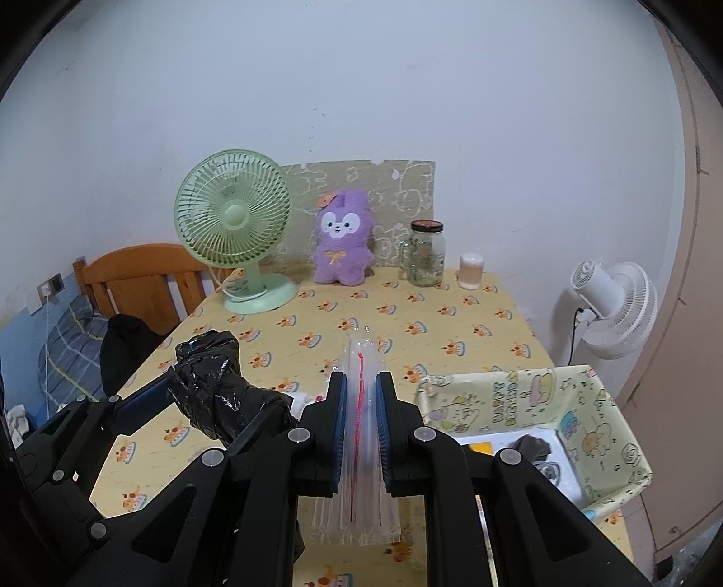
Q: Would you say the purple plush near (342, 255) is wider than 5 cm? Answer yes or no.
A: Yes
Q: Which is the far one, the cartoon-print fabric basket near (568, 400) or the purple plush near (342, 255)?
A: purple plush
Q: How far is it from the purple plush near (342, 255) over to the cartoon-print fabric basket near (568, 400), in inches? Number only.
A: 20
